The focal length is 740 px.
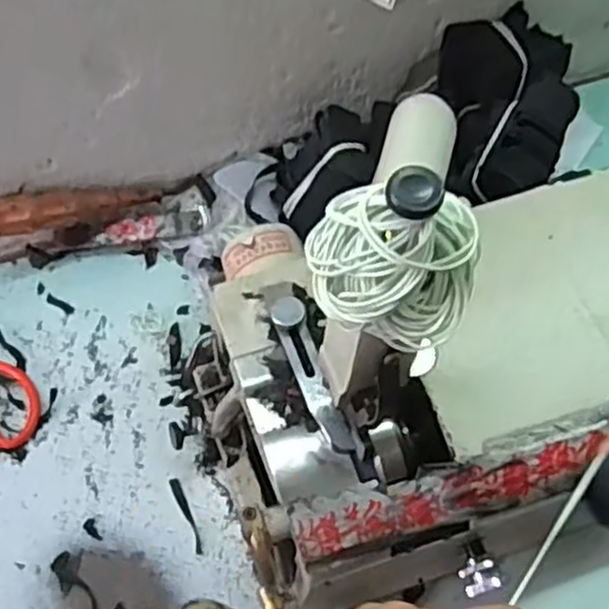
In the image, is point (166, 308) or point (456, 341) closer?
point (456, 341)

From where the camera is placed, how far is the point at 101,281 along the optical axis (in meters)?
0.70

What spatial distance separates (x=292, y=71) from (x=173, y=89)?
10.6cm

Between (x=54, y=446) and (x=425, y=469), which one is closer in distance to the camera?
(x=425, y=469)

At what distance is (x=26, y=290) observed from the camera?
0.70 meters

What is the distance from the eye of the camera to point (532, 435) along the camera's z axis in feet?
1.63

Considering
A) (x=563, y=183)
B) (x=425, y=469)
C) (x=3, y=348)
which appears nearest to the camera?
(x=425, y=469)

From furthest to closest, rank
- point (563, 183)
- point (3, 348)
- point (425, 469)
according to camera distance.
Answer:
point (3, 348) → point (563, 183) → point (425, 469)

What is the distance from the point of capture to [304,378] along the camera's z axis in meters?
0.50

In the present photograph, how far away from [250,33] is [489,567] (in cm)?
44.9

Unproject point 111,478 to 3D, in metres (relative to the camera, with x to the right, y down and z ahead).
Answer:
(-0.166, 0.149, 0.610)

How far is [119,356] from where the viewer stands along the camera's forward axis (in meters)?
0.67

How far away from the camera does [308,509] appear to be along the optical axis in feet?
1.54

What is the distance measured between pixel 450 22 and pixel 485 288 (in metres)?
0.27

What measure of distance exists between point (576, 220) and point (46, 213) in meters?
0.43

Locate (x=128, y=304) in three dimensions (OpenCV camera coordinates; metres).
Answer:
(-0.165, 0.003, 0.692)

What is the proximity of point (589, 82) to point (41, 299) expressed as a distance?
59.9cm

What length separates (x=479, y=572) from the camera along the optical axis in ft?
1.77

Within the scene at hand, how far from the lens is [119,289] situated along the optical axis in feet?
2.30

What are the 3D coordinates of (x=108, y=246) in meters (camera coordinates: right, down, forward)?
(-0.184, -0.050, 0.700)

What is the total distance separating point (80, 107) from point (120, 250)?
14.7 cm

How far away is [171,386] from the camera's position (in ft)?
2.16

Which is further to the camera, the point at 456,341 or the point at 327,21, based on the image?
the point at 327,21
